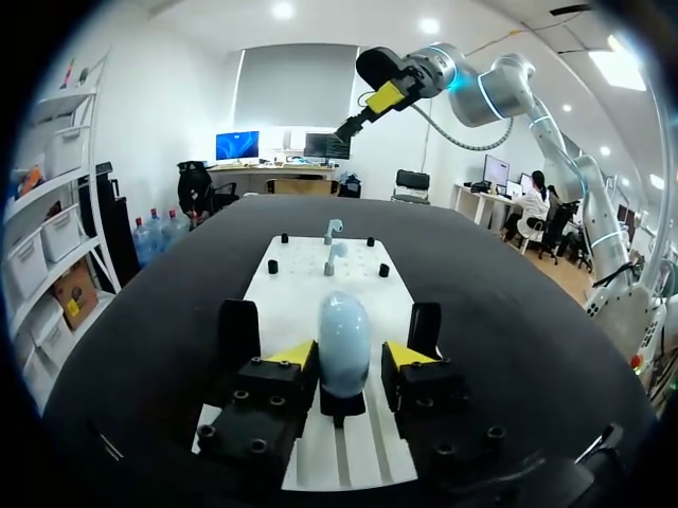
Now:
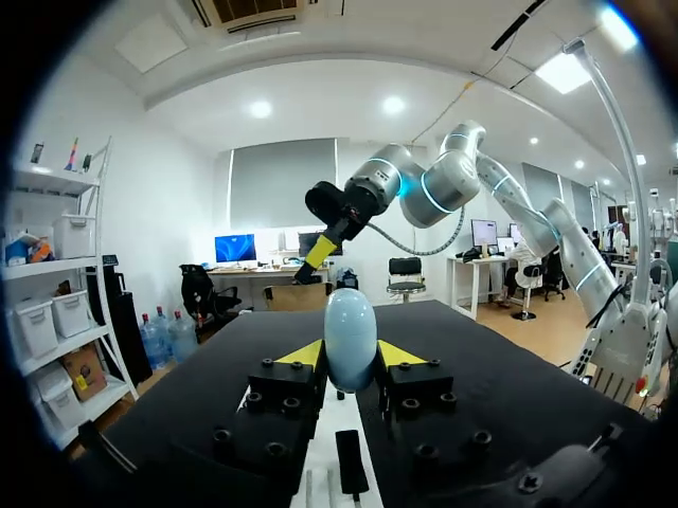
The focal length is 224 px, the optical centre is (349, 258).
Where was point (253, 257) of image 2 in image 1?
[255, 154]
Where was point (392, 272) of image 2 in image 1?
[398, 183]
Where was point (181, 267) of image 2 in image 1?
[179, 165]
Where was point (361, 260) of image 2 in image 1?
[367, 168]
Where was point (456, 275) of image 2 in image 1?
[459, 203]
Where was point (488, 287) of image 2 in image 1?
[488, 224]
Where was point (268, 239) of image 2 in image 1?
[273, 137]
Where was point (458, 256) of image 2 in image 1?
[466, 185]
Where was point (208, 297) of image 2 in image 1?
[205, 194]
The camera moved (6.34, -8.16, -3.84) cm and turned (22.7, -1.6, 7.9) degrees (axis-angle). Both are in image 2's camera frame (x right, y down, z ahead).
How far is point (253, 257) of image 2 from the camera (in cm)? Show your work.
Same point in image 1: (255, 154)
Lens distortion: too large to triangulate
Depth: about 251.0 cm
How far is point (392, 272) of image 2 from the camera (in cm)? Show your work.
Same point in image 1: (398, 183)
Lens distortion: small
Corrected for the turn = (398, 183) rotated by (-22.7, 1.6, -7.9) degrees = (397, 268)
Disparity in x = 397 - 392 = 5 px, too small to triangulate
Depth: about 209.0 cm
